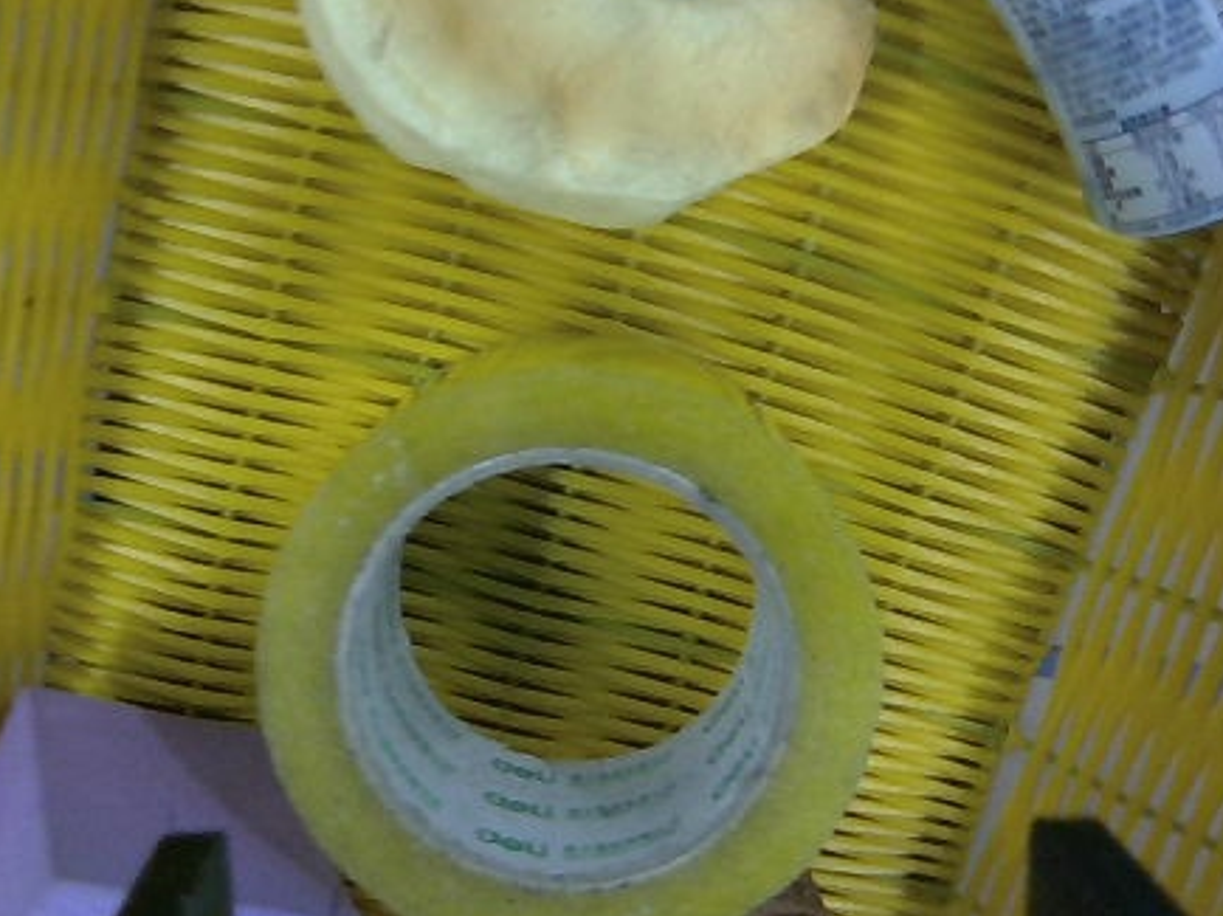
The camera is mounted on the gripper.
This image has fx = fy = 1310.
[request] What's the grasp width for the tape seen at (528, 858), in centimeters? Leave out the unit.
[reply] 10.9
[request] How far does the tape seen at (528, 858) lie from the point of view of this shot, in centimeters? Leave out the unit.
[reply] 24.1
